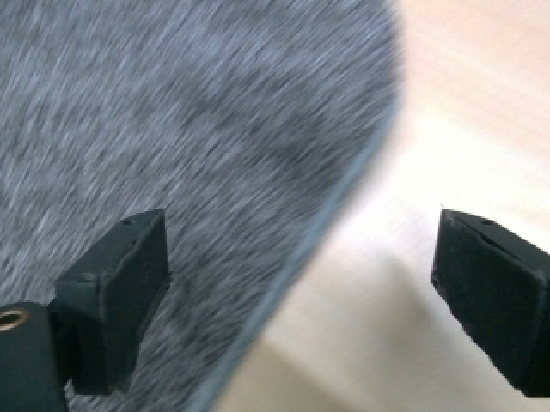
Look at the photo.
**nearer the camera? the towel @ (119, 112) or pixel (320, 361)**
Pixel (320, 361).

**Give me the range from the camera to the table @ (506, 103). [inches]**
5.3 inches.

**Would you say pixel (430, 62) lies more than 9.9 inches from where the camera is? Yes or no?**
No.

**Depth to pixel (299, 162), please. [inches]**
5.0 inches.

